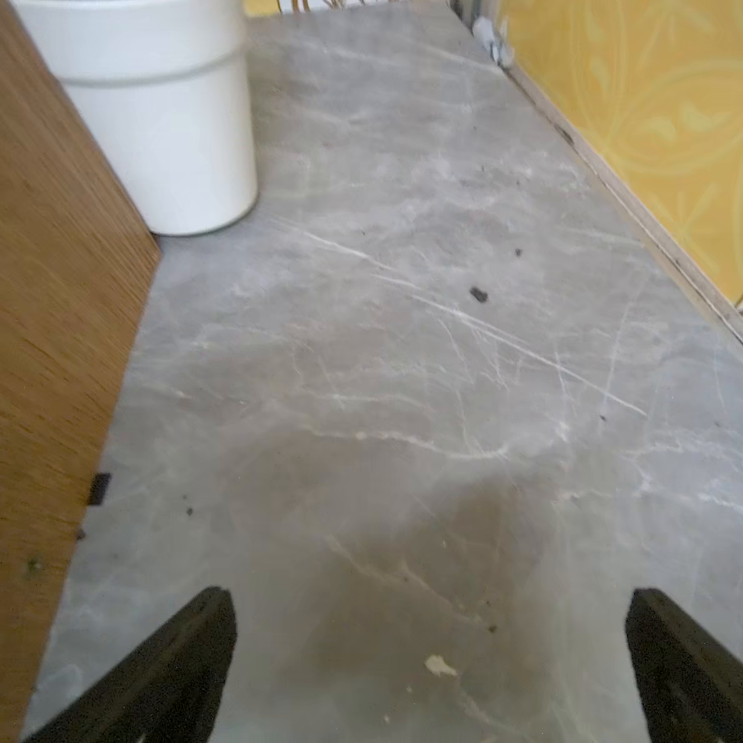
forward end effector travel left to the potted succulent at column 141, row 55:
0.114 meters
the potted succulent at column 141, row 55 vertical misalignment, end effector frame:
0.114 meters up
